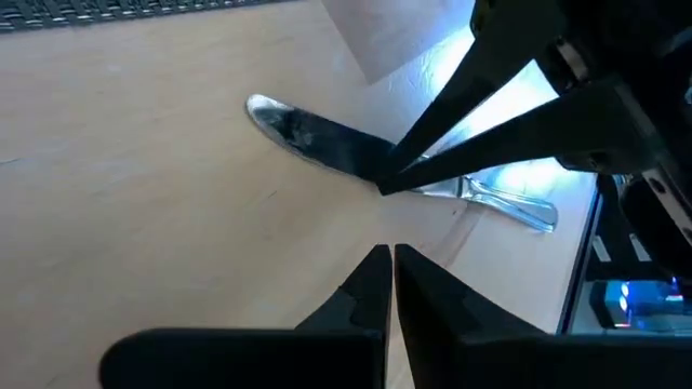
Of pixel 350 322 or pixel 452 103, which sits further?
pixel 452 103

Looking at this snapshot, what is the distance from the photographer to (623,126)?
93mm

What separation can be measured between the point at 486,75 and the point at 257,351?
11.3 cm

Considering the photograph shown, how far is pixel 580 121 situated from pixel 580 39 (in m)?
0.02

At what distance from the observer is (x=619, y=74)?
0.09 meters

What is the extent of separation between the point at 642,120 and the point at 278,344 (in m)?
0.11

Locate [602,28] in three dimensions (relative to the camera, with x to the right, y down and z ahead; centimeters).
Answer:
(6.5, -4.4, 8.9)

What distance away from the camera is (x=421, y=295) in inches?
2.70

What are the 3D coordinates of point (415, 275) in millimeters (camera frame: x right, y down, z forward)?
(15, 17, 79)

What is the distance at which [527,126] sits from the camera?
105 millimetres

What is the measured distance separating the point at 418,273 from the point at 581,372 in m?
0.05

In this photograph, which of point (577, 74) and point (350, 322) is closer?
point (350, 322)

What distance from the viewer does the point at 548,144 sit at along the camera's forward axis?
103 mm

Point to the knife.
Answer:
(323, 146)

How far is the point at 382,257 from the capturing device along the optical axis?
0.09 metres

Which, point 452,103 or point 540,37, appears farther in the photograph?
point 452,103

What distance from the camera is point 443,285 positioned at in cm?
7.2

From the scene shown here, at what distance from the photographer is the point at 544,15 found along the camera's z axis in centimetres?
9.5
